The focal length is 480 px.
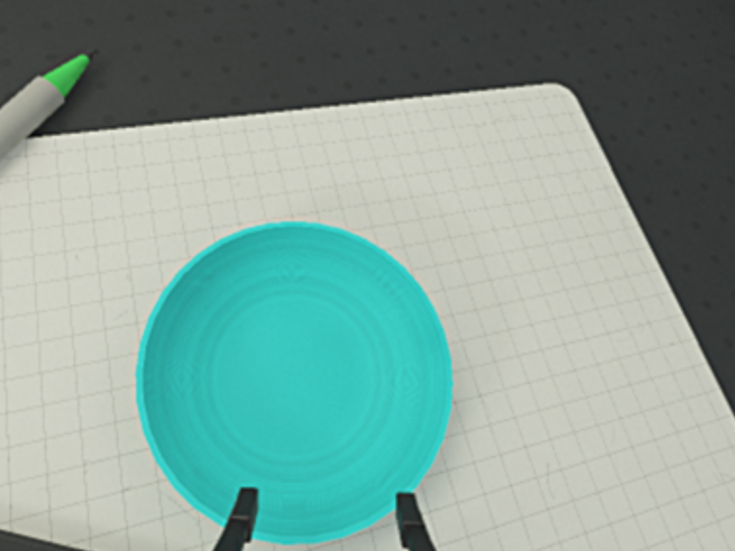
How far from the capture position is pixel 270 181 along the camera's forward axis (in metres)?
0.29

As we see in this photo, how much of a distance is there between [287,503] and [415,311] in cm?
11.2

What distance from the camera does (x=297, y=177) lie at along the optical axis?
11.67 inches

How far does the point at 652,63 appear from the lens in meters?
0.41

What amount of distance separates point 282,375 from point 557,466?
15.8cm

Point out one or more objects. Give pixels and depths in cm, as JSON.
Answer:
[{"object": "bowl", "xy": [295, 381], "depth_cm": 25.1}]

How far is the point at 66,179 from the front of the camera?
0.849ft

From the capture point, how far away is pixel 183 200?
0.893 feet

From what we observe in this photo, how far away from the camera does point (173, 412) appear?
21.8 cm

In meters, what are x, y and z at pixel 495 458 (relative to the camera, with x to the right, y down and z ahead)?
(0.067, 0.098, 0.269)

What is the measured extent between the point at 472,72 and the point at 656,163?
0.492 feet

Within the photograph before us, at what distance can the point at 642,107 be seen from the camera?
15.46 inches

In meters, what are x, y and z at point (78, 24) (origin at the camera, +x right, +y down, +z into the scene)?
(-0.190, -0.165, 0.296)

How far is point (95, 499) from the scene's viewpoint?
0.700 feet
